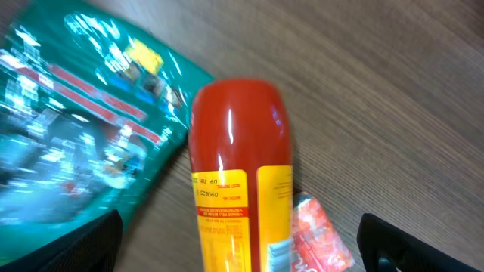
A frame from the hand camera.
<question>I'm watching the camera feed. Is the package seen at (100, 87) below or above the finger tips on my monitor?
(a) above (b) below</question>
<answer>(a)</answer>
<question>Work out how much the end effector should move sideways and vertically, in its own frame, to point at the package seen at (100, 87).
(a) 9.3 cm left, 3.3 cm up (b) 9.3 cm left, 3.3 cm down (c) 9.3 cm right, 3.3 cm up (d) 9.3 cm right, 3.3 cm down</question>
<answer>(a)</answer>
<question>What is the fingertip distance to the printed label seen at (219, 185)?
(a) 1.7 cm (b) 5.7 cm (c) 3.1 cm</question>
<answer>(c)</answer>
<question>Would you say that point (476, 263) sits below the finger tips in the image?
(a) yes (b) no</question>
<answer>(a)</answer>
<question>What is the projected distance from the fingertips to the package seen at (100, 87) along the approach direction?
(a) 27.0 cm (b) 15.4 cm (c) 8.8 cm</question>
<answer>(c)</answer>
